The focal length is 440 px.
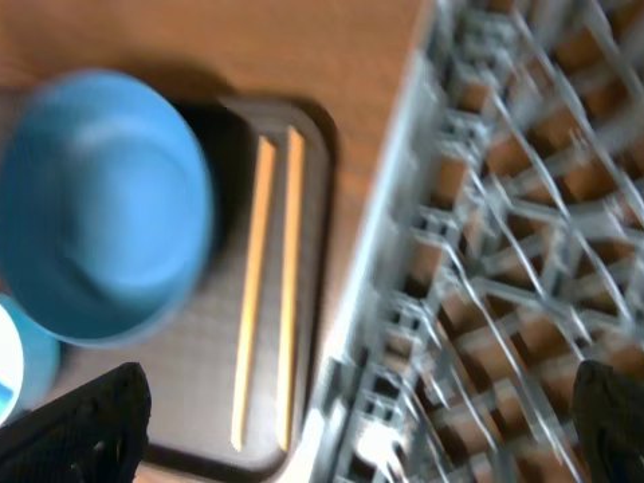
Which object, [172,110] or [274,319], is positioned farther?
[274,319]

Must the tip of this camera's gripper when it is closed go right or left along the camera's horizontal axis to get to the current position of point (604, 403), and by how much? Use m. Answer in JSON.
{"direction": "right", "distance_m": 0.049}

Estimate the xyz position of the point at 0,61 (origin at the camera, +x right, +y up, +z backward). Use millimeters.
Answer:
(-304, 171, -430)

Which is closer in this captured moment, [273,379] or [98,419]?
[98,419]

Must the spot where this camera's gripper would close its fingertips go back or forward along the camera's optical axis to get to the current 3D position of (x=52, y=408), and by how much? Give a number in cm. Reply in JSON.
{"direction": "back", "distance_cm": 2.1}

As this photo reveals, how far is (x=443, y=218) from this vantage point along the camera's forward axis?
29.1cm

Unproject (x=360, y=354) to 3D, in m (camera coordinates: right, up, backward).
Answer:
(0.023, -0.065, -0.251)

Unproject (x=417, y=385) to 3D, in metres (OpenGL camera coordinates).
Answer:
(0.068, -0.102, -0.303)

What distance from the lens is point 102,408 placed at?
82 millimetres

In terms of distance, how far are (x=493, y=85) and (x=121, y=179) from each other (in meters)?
0.305

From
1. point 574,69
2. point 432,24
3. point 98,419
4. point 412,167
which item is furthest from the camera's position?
point 574,69

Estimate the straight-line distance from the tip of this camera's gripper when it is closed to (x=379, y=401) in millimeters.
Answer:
224

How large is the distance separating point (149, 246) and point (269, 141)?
0.440ft

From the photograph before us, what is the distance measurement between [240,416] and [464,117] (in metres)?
0.280

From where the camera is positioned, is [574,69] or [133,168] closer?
[574,69]

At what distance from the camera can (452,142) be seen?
28.7 cm

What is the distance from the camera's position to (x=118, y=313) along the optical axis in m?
0.371

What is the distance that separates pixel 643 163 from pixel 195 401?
14.56 inches

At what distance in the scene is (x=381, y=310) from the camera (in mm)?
274

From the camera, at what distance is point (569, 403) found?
0.902ft

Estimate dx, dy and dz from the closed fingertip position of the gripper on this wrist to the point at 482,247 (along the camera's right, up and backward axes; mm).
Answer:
(101, 30, -189)

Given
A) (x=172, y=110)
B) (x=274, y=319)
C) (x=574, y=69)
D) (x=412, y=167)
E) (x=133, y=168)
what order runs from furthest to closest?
(x=133, y=168) > (x=274, y=319) > (x=172, y=110) > (x=574, y=69) > (x=412, y=167)

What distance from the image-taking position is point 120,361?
0.384 m

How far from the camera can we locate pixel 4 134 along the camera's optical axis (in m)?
0.425

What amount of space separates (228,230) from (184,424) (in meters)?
0.164

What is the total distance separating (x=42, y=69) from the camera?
415 millimetres

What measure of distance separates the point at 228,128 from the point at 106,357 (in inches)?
8.82
